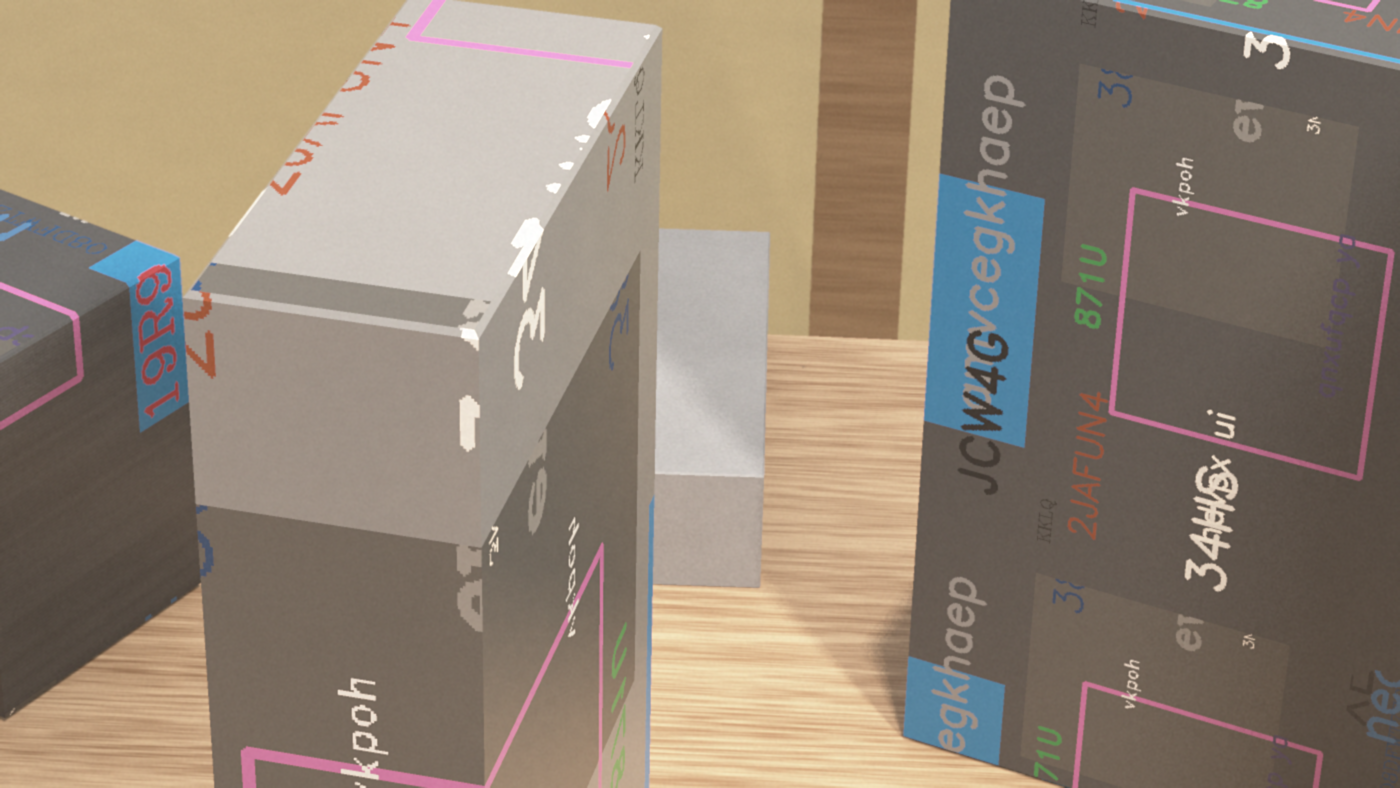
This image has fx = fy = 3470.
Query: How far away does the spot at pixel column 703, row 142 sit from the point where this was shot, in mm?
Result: 2708
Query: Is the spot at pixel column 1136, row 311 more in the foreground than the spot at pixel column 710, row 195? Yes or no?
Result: Yes.
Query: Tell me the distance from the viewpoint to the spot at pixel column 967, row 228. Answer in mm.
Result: 610
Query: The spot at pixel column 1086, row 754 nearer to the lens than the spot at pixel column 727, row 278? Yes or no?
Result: Yes.
